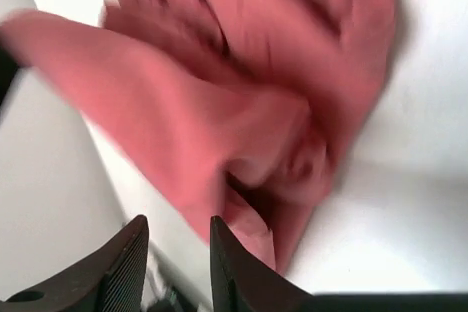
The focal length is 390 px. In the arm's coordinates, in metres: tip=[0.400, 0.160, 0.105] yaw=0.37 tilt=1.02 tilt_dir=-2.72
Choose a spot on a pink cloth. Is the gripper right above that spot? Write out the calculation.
Pink cloth: at (232, 69)
Going straight down, the gripper lands at: (350, 134)
Error right in the picture ≈ -0.080 m
Error up in the picture ≈ -0.014 m, ignoring height (the point only appears above the landing spot because of the viewpoint)
Picture right, in the arm's axes = (cos(yaw), sin(yaw)) = (cos(0.37), sin(0.37)) = (0.932, 0.362)
Picture up, in the arm's axes = (-sin(yaw), cos(yaw)) = (-0.362, 0.932)
Move = error right × picture right + error up × picture up = -0.080 × (0.932, 0.362) + (-0.014) × (-0.362, 0.932) = (-0.069, -0.042) m
Goal = tip + move = (0.400, 0.160) + (-0.069, -0.042) = (0.331, 0.118) m
Distance to move = √((-0.069)² + (-0.042)²) = 0.081 m
Lined up (within 0.02 m)? 0.081 ≥ 0.02, so no
